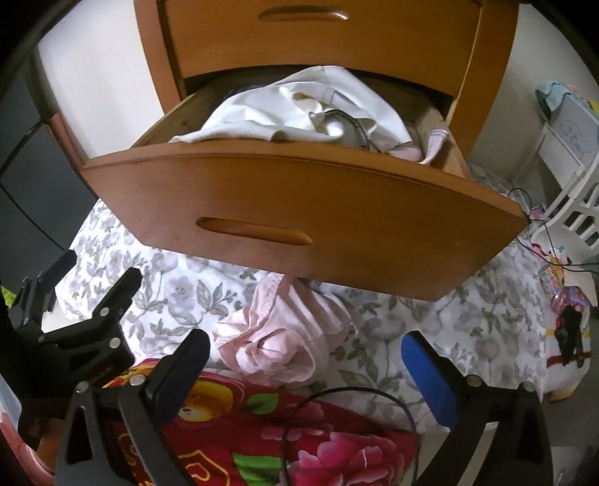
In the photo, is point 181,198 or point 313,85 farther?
point 313,85

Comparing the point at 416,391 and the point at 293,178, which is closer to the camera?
the point at 293,178

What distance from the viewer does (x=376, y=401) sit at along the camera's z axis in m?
0.27

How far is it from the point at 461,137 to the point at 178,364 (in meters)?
0.37

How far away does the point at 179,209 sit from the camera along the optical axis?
0.17m

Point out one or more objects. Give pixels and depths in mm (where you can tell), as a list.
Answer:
- black cable (354, 389)
- red flowered quilt (262, 430): 165 mm
- white basket (573, 213)

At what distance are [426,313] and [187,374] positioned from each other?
14.03 inches

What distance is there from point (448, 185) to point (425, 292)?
138 mm

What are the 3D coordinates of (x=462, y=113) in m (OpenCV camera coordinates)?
(0.201, -0.191, 0.192)

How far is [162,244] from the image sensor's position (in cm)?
24.3

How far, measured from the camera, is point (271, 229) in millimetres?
174

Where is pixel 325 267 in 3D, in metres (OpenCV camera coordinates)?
(0.020, 0.003, 0.209)

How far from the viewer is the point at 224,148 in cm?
11.4

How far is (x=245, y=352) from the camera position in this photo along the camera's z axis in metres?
0.27

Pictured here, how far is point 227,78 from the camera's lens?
0.954ft

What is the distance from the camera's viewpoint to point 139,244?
0.40 m

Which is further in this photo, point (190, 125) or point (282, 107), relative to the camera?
point (190, 125)
